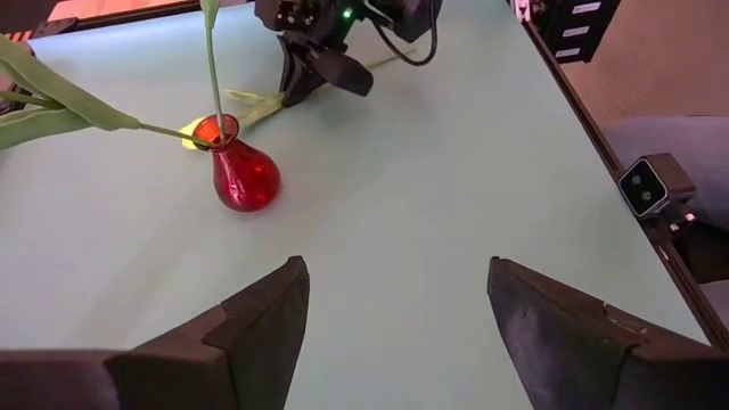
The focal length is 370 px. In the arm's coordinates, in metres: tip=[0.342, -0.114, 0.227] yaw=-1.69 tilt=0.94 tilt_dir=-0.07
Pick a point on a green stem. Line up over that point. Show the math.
Green stem: pixel (43, 104)
Where the gripper would land: (401, 388)
Offset right in the picture ≈ -0.193 m
Offset up in the picture ≈ 0.116 m
Picture right, in the arm's axes = (cos(yaw), sin(yaw)) = (cos(-1.69), sin(-1.69)) = (-0.119, -0.993)
Picture up, in the arm's axes = (-sin(yaw), cos(yaw)) = (0.993, -0.119)
Move = offset right · picture right + offset up · picture up = -0.193 · (-0.119, -0.993) + 0.116 · (0.993, -0.119) = (0.138, 0.178) m
Goal = tip + move = (0.342, -0.114) + (0.138, 0.178) = (0.480, 0.064) m
Distance to move = √(0.138² + 0.178²) = 0.225 m
Lined up already (within 0.02 m)? 0.225 ≥ 0.02, so no
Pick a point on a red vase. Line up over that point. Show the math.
Red vase: pixel (246, 177)
Where the gripper would land: (401, 388)
Offset right in the picture ≈ -0.145 m
Offset up in the picture ≈ 0.185 m
Picture right, in the arm's axes = (cos(yaw), sin(yaw)) = (cos(-1.69), sin(-1.69)) = (-0.119, -0.993)
Picture up, in the arm's axes = (-sin(yaw), cos(yaw)) = (0.993, -0.119)
Move = offset right · picture right + offset up · picture up = -0.145 · (-0.119, -0.993) + 0.185 · (0.993, -0.119) = (0.201, 0.122) m
Goal = tip + move = (0.342, -0.114) + (0.201, 0.122) = (0.543, 0.008) m
Distance to move = √(0.201² + 0.122²) = 0.235 m
Lined up already (within 0.02 m)? 0.235 ≥ 0.02, so no
